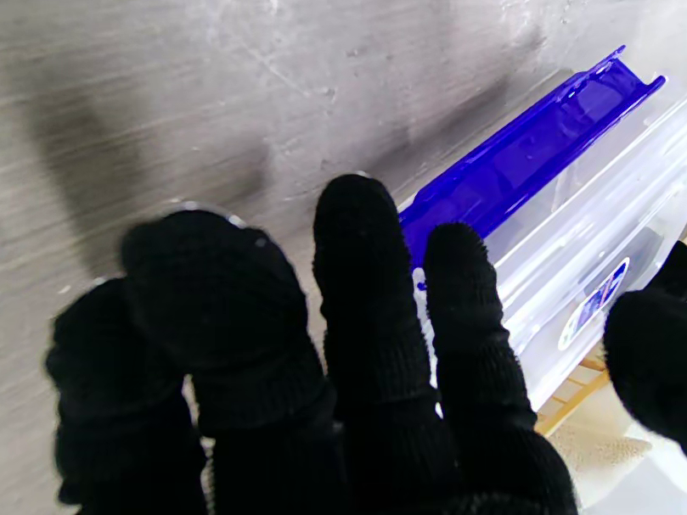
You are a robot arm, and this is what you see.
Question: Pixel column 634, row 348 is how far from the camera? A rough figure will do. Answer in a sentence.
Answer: Relative to the camera, pixel column 634, row 348 sits at a depth of 7 cm.

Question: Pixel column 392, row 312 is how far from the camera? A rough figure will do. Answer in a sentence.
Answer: Relative to the camera, pixel column 392, row 312 sits at a depth of 9 cm.

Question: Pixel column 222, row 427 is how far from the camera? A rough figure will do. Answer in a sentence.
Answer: Relative to the camera, pixel column 222, row 427 sits at a depth of 7 cm.

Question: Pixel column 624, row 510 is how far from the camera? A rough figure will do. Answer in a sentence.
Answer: Relative to the camera, pixel column 624, row 510 sits at a depth of 45 cm.

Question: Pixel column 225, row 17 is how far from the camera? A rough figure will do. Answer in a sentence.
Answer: Relative to the camera, pixel column 225, row 17 sits at a depth of 12 cm.

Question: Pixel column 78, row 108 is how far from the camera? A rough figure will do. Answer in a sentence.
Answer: Relative to the camera, pixel column 78, row 108 sits at a depth of 11 cm.

